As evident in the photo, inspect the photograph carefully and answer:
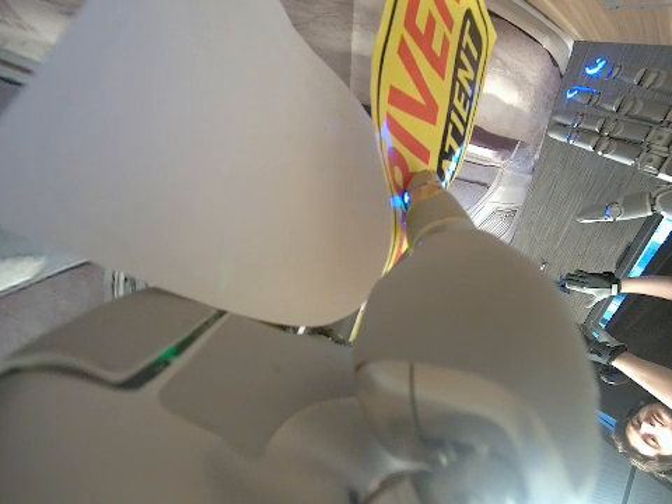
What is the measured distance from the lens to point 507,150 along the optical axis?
2.377ft

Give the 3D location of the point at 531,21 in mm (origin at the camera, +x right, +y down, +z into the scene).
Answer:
(375, -407, 571)

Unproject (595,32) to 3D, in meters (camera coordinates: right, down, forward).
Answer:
(0.547, -0.426, 0.615)

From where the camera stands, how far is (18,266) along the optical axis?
32.9 cm

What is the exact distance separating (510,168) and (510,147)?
0.247 ft

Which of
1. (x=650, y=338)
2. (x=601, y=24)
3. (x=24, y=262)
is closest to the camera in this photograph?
(x=24, y=262)

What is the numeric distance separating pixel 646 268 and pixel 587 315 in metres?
0.38

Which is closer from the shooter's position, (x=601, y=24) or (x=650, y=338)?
(x=601, y=24)

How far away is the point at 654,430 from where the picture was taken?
1.11m

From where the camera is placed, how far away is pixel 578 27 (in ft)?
2.01

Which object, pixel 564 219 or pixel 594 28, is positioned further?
pixel 564 219

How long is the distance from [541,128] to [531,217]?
1.30 meters

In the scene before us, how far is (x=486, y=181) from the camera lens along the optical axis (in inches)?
30.24

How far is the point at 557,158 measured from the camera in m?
1.71

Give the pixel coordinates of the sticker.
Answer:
(433,84)

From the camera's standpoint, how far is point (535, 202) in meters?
1.83

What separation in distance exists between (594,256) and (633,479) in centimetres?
112.4

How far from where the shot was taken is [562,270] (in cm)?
176.1
